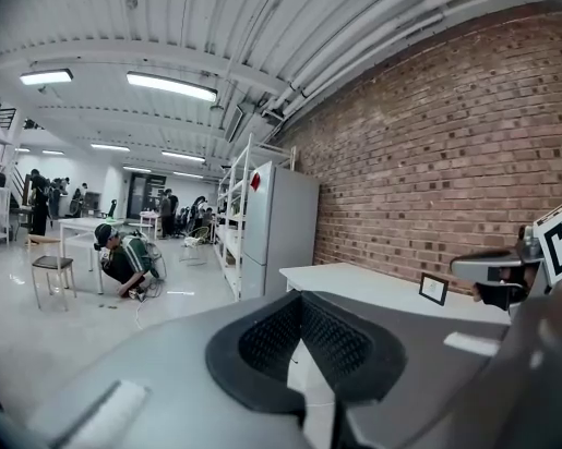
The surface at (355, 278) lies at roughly 0.9 m from the camera.
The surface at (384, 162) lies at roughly 1.0 m from the camera.
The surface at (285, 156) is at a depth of 2.0 m.
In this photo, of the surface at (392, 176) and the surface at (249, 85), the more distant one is the surface at (249, 85).
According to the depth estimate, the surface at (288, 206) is 1.4 m from the camera.
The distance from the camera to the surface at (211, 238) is 5.1 m.
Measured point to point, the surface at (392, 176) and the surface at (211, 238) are 5.2 m apart.
